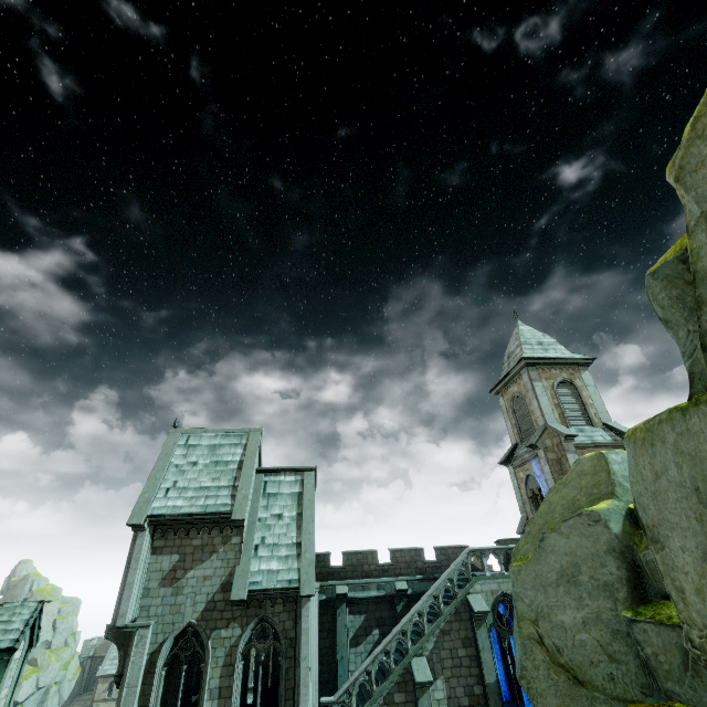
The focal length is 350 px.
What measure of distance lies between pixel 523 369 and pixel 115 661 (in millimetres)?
76932

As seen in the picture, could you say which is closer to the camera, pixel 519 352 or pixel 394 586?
pixel 394 586

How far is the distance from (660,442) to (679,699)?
215 inches

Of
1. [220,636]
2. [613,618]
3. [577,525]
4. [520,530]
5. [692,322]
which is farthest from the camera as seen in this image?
[520,530]

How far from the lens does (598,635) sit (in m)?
7.35

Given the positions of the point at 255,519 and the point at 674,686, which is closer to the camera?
the point at 674,686

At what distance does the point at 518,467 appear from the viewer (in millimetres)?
25625

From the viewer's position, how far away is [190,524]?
1747 centimetres

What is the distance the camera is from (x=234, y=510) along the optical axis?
17641 mm

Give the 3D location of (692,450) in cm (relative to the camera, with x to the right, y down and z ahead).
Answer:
(313, 89, 327)

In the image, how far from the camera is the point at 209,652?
15094mm

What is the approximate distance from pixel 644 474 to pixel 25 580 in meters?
95.6

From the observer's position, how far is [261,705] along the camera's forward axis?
22.0 meters

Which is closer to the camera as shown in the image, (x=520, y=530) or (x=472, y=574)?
(x=472, y=574)

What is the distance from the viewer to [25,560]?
75.2 metres

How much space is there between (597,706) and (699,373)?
708 cm

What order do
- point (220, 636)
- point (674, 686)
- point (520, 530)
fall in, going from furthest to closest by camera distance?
point (520, 530) → point (220, 636) → point (674, 686)

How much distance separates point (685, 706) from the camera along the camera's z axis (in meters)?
2.75

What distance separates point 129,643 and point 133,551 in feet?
11.5

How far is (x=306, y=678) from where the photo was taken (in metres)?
14.8

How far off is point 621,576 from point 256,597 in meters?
14.9

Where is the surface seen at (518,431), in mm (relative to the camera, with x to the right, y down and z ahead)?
(12614, 5948, 27000)

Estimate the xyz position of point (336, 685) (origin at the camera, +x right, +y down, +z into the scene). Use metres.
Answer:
(-0.84, 16.33, 17.39)
